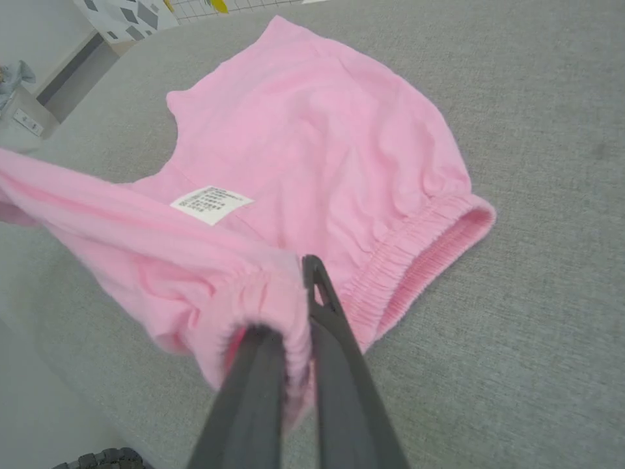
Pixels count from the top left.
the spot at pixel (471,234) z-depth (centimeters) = 17.5
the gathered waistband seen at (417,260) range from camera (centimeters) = 17.5
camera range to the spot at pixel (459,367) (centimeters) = 15.9
